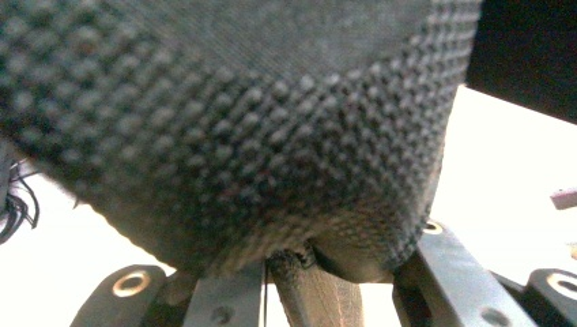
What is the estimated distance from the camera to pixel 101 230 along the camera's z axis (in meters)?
0.363

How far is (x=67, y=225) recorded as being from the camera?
35.0 centimetres

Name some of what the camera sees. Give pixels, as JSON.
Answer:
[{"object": "coarse black weave", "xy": [257, 123]}]

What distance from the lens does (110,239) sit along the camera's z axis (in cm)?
35.9

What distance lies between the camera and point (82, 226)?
1.173 feet

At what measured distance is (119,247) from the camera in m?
0.353

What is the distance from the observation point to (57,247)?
32.1 centimetres

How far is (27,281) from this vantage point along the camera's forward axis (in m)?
0.278
